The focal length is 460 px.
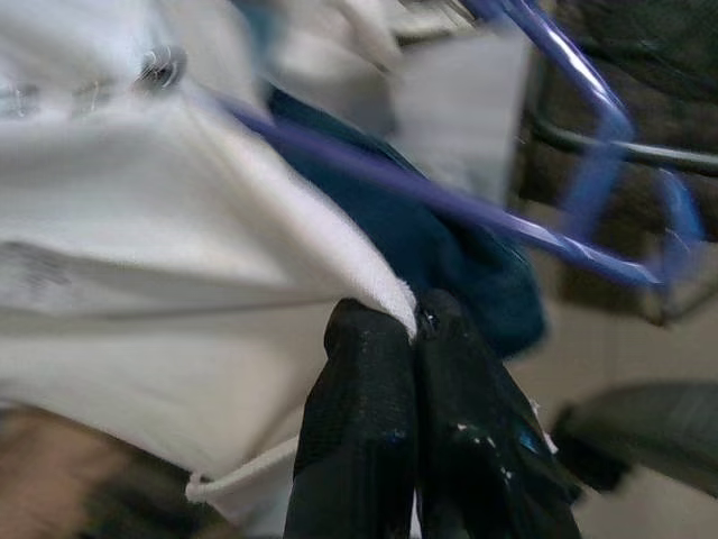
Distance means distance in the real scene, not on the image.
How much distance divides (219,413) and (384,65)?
258mm

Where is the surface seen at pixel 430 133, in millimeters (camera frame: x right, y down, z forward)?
(42, -84, 280)

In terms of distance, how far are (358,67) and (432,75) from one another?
5.9cm

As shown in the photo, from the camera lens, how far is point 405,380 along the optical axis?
6.8cm

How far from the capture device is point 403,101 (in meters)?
0.292

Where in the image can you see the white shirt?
(167, 281)

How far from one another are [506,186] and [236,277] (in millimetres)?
200

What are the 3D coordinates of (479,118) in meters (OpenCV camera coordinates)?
(0.073, -0.095, 0.283)

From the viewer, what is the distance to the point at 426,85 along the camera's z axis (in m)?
0.297

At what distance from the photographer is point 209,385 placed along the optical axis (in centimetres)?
12.7

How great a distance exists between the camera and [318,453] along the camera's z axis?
0.060m

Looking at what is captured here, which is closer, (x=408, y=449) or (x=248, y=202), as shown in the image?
(x=408, y=449)

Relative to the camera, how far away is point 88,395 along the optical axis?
5.68 inches

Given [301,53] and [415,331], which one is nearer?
[415,331]

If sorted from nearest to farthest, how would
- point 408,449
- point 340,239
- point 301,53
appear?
point 408,449, point 340,239, point 301,53

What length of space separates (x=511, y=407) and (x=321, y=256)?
0.044 m

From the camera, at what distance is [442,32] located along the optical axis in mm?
320

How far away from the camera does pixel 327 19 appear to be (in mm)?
275
